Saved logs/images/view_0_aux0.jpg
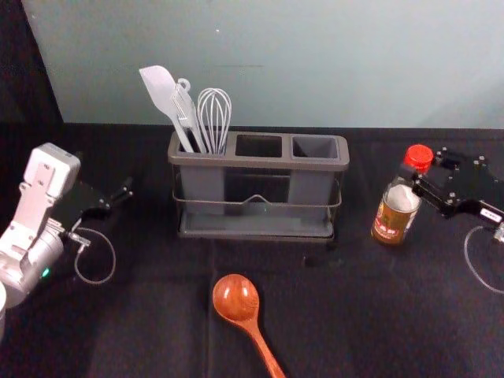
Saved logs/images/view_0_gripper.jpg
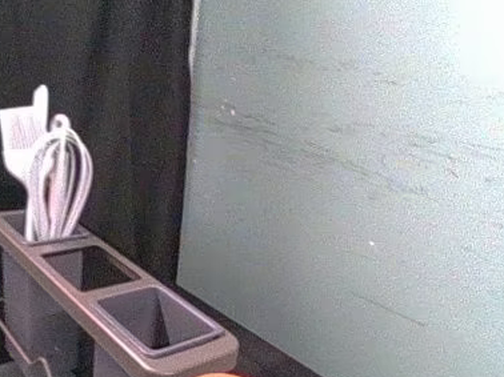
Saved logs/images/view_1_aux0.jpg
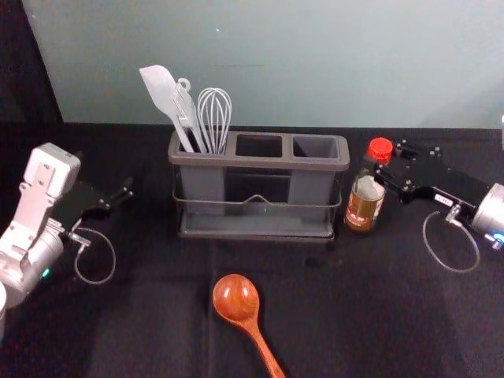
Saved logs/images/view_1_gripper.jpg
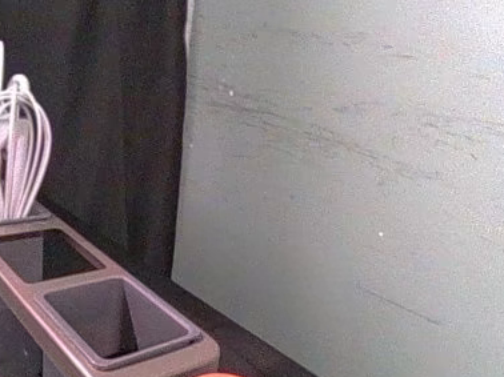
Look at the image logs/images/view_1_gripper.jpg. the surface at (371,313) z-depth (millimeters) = 779
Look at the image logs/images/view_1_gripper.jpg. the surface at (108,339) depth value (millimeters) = 260
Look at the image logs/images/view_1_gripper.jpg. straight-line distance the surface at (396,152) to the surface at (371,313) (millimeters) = 235
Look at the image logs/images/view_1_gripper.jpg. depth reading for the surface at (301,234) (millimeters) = 846
